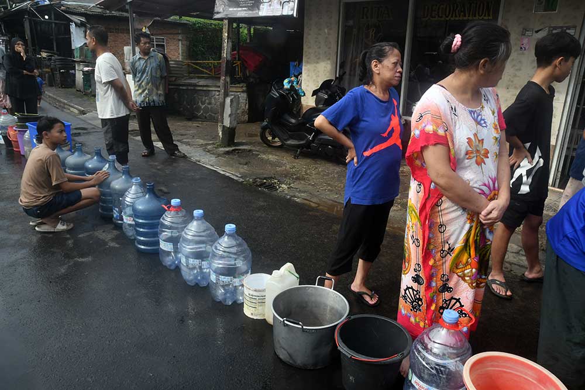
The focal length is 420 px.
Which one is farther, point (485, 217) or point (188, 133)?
point (188, 133)

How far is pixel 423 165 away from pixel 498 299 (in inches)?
78.5

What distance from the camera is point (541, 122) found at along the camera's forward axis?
3.26 meters

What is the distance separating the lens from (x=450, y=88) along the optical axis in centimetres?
214

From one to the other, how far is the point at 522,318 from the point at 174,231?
306 cm

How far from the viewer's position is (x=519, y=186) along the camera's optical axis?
11.2 feet

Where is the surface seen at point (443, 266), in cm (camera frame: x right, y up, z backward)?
(82, -39, -227)

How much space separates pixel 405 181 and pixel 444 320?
16.1ft

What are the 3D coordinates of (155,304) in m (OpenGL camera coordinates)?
(-1.12, -0.90, -3.39)

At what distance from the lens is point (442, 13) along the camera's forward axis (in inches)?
293

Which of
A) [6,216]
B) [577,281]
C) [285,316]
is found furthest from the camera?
[6,216]

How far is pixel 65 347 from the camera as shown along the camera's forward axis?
112 inches

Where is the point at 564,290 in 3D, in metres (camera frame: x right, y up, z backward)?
(1.36, -0.48, -2.07)

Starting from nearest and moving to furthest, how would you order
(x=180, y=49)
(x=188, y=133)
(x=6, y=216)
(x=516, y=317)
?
(x=516, y=317) < (x=6, y=216) < (x=188, y=133) < (x=180, y=49)

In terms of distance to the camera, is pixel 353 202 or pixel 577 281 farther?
pixel 353 202

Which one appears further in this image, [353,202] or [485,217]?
[353,202]

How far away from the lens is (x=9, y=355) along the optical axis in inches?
109

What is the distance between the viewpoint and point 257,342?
297 cm

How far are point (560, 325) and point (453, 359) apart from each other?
0.58m

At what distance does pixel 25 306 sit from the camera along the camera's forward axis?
3.32 meters

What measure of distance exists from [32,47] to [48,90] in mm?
7322

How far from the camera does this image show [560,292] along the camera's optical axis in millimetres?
2098

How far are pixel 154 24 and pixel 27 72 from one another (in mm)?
15162
